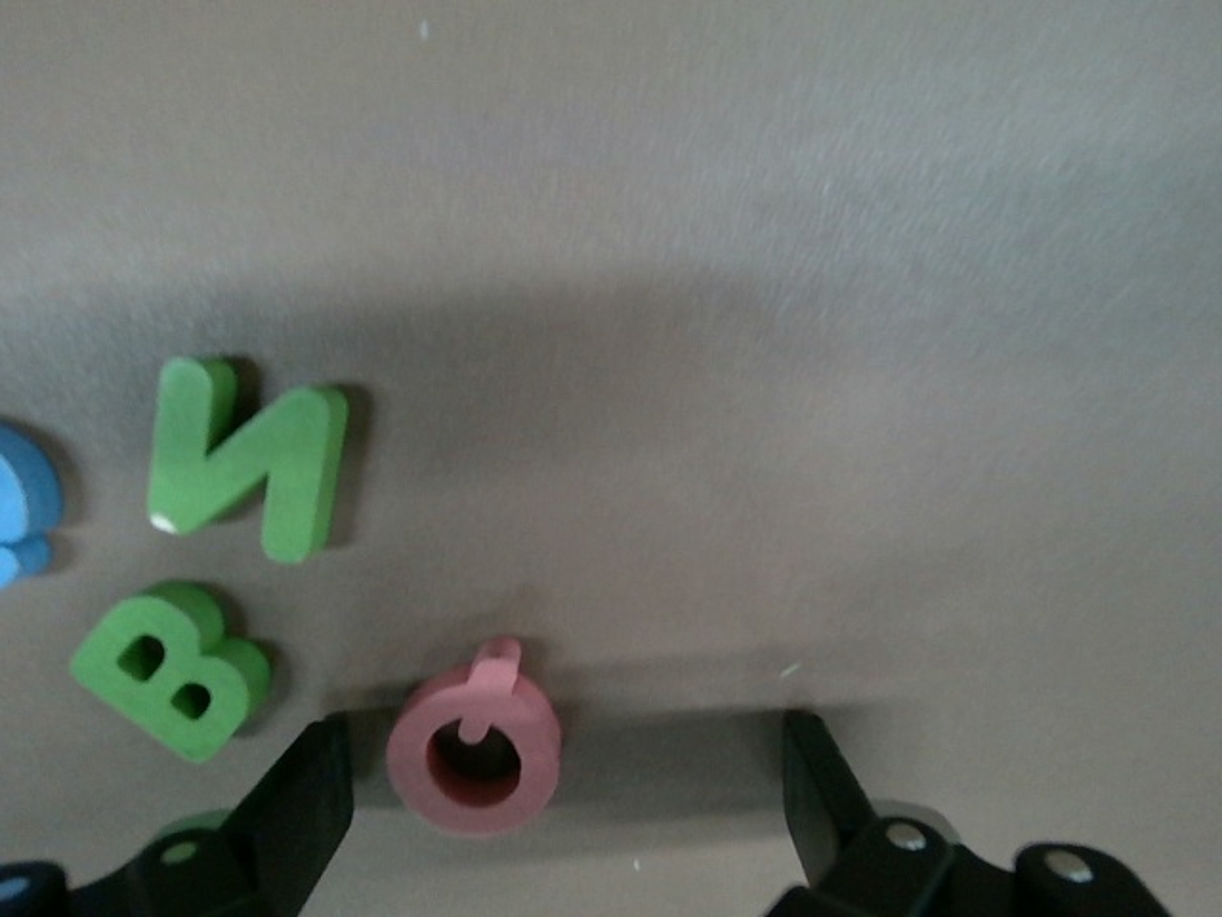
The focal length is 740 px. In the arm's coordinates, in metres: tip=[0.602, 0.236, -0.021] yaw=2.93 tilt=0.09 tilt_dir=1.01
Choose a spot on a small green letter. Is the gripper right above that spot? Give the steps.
Small green letter: at (159, 658)
Going straight down, the gripper lands at: (567, 730)
Error right in the image ≈ -0.076 m
Error up in the image ≈ 0.028 m
Image right, in the arm's axes = (cos(yaw), sin(yaw)) = (cos(2.93), sin(2.93)) = (-0.978, 0.210)
Image up, in the arm's axes = (-sin(yaw), cos(yaw)) = (-0.210, -0.978)
Move = error right × image right + error up × image up = -0.076 × (-0.978, 0.210) + 0.028 × (-0.210, -0.978) = (0.068, -0.043) m
New position = tip + move = (0.602, 0.236) + (0.068, -0.043) = (0.670, 0.193) m
Distance to move = √(0.068² + (-0.043)²) = 0.080 m
Lined up (within 0.02 m)? 0.080 ≥ 0.02, so no
